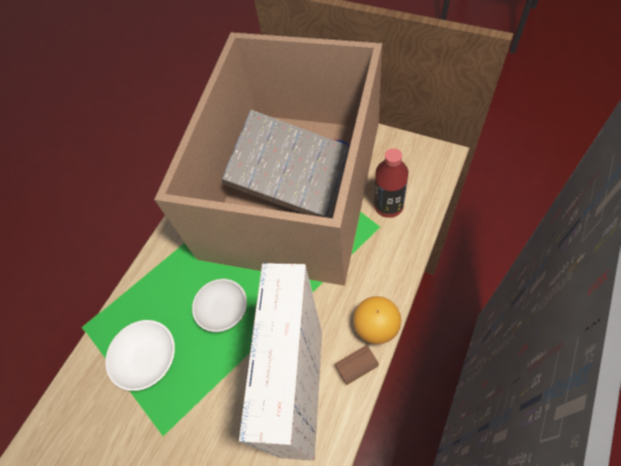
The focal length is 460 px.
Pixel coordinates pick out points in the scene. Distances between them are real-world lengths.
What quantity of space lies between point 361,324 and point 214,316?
278 millimetres

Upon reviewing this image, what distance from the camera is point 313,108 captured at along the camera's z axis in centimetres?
103.2

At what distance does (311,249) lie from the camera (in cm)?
76.1

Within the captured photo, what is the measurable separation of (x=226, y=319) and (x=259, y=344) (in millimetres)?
335

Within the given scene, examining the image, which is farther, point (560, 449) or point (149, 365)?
point (149, 365)

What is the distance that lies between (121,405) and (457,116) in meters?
0.93

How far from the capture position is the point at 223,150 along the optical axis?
939 millimetres

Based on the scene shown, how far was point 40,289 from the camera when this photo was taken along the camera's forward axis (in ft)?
6.44

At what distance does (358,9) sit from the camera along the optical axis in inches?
37.90

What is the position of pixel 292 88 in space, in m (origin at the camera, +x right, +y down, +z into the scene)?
(-0.039, -0.310, 0.995)

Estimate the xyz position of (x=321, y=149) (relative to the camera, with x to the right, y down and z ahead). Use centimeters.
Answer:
(2.2, -16.9, 93.0)

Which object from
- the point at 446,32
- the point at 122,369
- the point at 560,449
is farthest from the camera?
the point at 446,32

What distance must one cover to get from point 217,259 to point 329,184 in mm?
262

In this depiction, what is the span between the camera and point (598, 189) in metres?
0.72

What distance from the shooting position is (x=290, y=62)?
93.3 centimetres

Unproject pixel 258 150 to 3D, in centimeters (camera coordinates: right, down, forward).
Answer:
(-10.2, -16.1, 91.1)

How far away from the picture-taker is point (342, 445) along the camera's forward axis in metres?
0.74

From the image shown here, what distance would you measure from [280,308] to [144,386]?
0.37 m

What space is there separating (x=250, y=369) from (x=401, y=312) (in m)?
0.39

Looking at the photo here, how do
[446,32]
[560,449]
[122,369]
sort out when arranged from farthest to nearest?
[446,32] > [122,369] > [560,449]

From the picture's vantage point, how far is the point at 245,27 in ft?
8.77

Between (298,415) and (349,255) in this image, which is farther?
(349,255)
